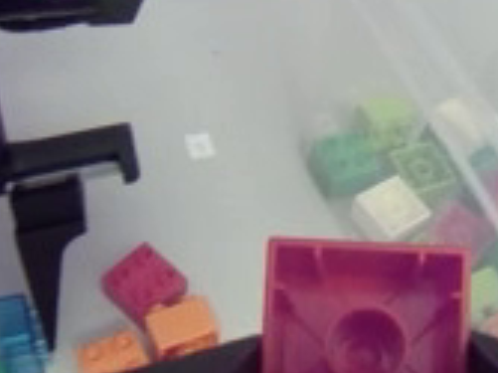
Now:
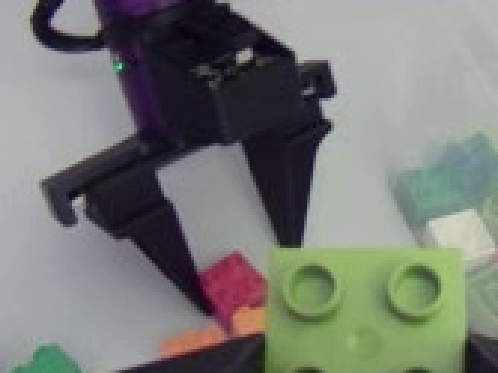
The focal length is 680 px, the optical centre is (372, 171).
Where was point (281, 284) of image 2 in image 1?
moved
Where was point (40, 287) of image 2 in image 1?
out of view
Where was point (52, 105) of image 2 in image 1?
out of view
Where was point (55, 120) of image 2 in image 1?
out of view
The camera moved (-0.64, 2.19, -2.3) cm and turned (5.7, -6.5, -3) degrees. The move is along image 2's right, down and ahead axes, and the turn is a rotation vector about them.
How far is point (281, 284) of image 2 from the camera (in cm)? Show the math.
Match in image 1: it moved, so can't triangulate
Estimated depth ≈ 9.8 cm
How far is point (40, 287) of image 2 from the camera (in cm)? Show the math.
Match in image 1: out of view, so can't triangulate
Estimated depth ≈ 33.9 cm
